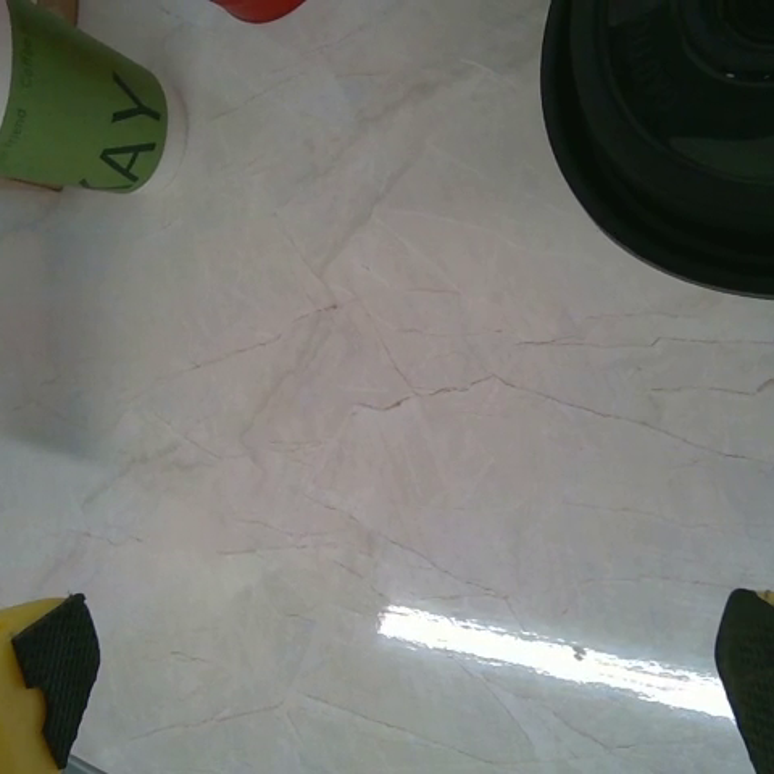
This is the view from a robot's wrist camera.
Passing an item from the spot of the round black lid seen at [740, 128] to the spot of the green cup seen at [89, 120], which image direction does it move: left or right? -> left
Were the wrist camera rolled upside down about its lens axis, would the green cup seen at [89, 120] show up to the right or left of the round black lid seen at [740, 128]? -> right
Does the round black lid seen at [740, 128] fail to be farther from the lens than the green cup seen at [89, 120]? -> yes
